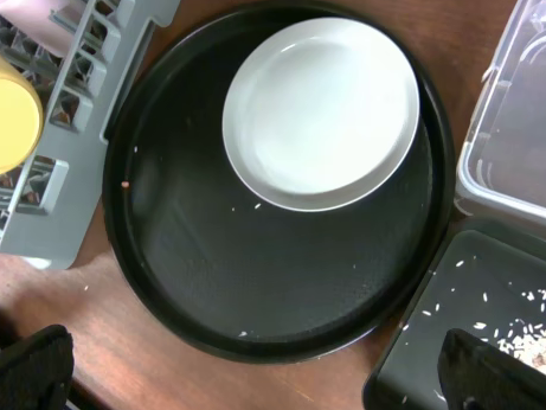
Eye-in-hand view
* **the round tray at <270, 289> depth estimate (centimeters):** 38
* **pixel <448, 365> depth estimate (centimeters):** 9
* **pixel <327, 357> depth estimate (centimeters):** 36
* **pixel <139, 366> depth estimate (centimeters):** 42
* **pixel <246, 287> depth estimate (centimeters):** 39
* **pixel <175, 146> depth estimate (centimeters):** 43
